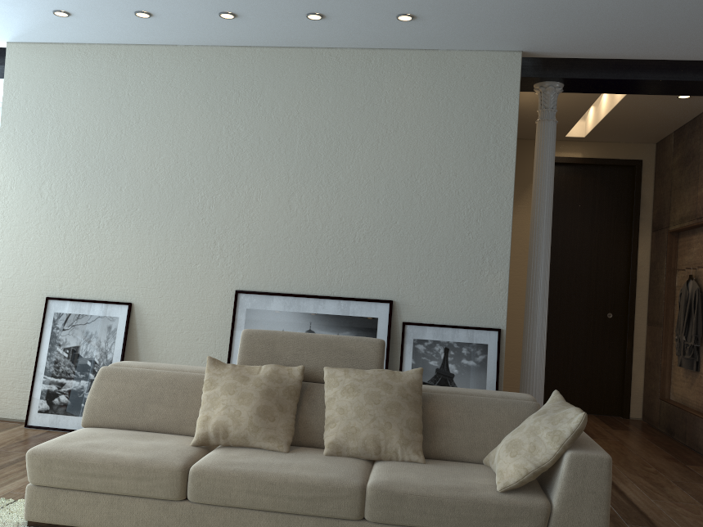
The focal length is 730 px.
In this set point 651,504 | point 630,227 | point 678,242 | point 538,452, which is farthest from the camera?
point 630,227

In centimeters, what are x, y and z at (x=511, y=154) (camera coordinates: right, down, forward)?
(115, -79, 527)

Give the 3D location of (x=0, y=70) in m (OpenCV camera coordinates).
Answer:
(-3.04, -1.67, 6.20)

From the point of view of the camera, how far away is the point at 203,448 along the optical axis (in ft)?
11.5

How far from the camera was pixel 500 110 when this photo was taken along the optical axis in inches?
208

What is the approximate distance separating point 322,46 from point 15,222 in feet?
9.10

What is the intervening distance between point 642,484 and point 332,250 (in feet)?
8.80

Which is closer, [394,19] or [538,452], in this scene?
[538,452]

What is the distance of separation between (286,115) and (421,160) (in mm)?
1067

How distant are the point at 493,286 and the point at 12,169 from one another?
12.6 ft

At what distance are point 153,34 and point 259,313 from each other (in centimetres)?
222

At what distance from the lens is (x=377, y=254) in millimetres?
5344

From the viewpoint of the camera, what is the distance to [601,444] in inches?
249

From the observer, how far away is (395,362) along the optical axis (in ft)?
17.4

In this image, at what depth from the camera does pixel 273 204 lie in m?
5.44

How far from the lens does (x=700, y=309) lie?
660 cm

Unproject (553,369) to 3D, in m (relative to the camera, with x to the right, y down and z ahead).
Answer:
(2.23, 1.17, 8.10)

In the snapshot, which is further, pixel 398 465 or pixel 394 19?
pixel 394 19

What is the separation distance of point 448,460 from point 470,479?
356 mm

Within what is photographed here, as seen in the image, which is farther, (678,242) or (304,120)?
(678,242)

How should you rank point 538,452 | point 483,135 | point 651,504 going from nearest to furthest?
point 538,452, point 651,504, point 483,135

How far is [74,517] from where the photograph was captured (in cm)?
322

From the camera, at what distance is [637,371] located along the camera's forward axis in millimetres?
7923
